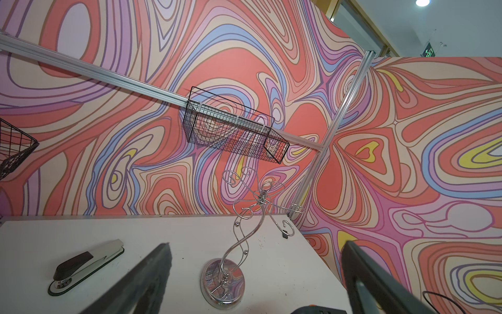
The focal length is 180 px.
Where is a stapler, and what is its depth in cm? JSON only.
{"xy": [84, 264], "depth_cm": 43.7}
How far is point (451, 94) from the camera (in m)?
0.626
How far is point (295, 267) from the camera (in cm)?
75.7
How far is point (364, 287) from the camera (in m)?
0.083
